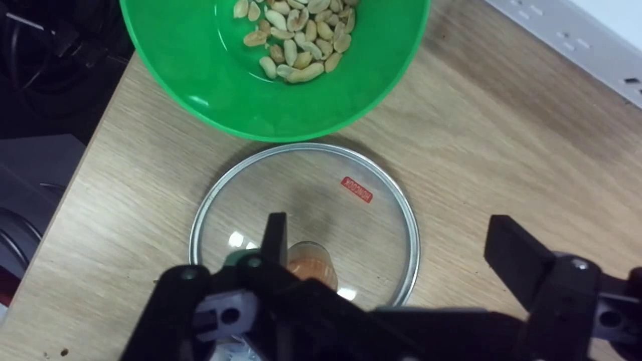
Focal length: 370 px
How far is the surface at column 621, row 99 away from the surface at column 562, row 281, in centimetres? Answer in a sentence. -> Measured point to point, the surface at column 621, row 99 and the surface at column 562, row 281 are 26.2cm apart.
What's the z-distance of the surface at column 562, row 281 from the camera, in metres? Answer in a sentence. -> In this image, the depth of the surface at column 562, row 281 is roughly 0.100m.
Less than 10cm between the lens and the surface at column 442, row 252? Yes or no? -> No
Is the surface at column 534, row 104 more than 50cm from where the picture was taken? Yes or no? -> No
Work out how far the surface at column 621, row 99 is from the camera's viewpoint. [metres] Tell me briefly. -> The surface at column 621, row 99 sits 0.282m from the camera.
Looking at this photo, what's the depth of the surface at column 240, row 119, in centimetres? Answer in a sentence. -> Relative to the camera, the surface at column 240, row 119 sits at a depth of 20.8cm.
